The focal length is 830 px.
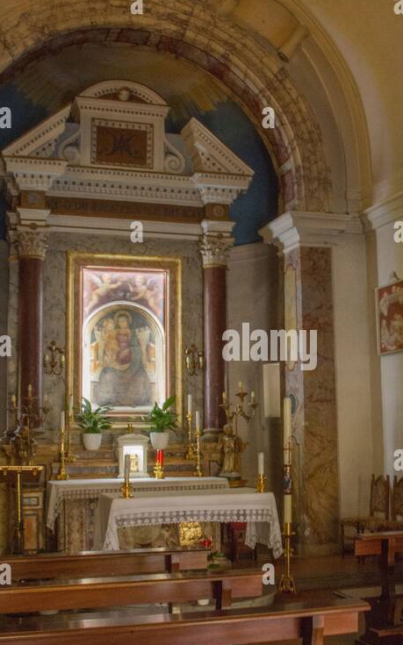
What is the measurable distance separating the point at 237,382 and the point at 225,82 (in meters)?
4.50

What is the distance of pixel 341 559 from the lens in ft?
33.5

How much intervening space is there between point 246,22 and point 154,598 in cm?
942

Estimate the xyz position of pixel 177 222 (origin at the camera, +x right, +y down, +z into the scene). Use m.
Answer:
(-0.34, -1.49, 12.69)

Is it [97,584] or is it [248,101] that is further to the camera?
[248,101]

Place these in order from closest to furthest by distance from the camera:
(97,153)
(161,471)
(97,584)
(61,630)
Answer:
(61,630) < (97,584) < (161,471) < (97,153)

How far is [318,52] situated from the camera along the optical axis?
1152 centimetres

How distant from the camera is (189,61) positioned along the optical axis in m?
12.8

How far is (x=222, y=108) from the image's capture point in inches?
527

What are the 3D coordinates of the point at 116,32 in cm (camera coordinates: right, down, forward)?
(-119, -412, 1234)

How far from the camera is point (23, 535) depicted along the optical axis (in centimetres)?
1045

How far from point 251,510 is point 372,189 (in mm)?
5043

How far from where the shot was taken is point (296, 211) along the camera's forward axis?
11440 mm

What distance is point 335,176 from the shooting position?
1180 cm

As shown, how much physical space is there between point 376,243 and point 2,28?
5.57 m

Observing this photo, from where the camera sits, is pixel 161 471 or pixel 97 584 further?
pixel 161 471

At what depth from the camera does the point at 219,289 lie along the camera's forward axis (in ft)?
41.1

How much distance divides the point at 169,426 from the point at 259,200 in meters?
3.93

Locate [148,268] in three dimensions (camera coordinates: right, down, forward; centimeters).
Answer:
(-78, -79, 1260)

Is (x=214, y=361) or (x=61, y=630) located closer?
(x=61, y=630)

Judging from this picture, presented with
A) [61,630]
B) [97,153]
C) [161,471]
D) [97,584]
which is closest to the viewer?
[61,630]

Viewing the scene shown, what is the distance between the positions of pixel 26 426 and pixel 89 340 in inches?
67.8

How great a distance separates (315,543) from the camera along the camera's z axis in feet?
34.9
